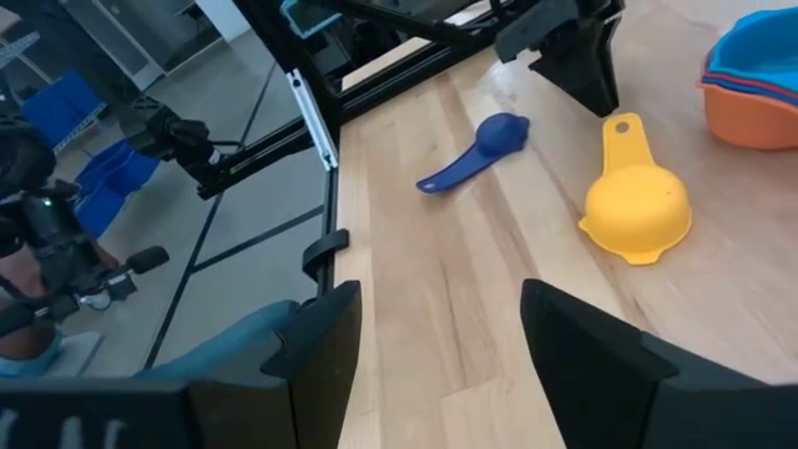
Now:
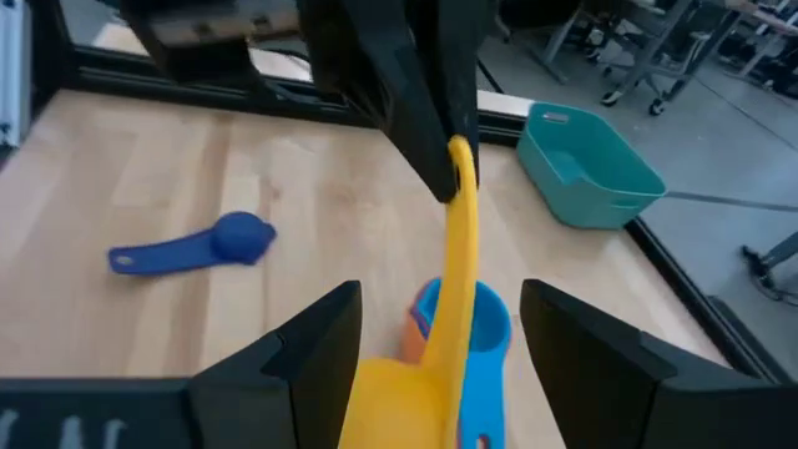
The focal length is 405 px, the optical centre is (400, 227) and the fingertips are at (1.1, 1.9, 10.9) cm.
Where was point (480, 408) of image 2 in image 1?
out of view
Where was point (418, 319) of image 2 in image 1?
[716, 80]
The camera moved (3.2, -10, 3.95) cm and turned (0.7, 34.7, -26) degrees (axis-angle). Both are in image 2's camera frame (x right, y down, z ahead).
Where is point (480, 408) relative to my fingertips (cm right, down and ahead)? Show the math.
Match in image 1: out of view, so can't triangulate
Estimated depth ≈ 26.5 cm
Right of the camera = (x - centre x) × depth / focal length = (480 - 400) × 26.5 / 405 = 5.2 cm
Down from the camera = (y - centre y) × depth / focal length = (408 - 227) × 26.5 / 405 = 11.8 cm
From the fingertips = (right, down, depth) - fingertips = (5.2, 11.8, 26.5) - (1.1, 1.9, 10.9) = (4.1, 9.9, 15.6) cm
Between the fingers? no
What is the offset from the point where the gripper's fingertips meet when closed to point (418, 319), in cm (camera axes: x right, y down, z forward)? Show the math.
Match in image 1: (716, 80)
Lens distortion: small
With the camera's turn undone = (716, 80) rotated by (-0.7, -34.7, 26) degrees = (451, 189)
Disparity in y = 189 - 319 = -130 px
Pixels from centre = 189 - 227 = -38 px
Depth = (focal length × move down - pixels from centre × move ahead) / disparity = (405 × (-10) - (-38) × 3.95) / (-130) = (-4050 - (-150.1)) / (-130) = -3899.9 / (-130) = 30.0 cm
Right of the camera = (x - centre x) × depth / focal length = (418 - 400) × 30.0 / 405 = 1.3 cm
Down from the camera = (y - centre y) × depth / focal length = (319 - 227) × 30.0 / 405 = 6.8 cm
From the fingertips = (right, down, depth) - fingertips = (1.3, 6.8, 30.0) - (1.1, 1.9, 10.9) = (0.2, 4.9, 19.1) cm
Between the fingers? no
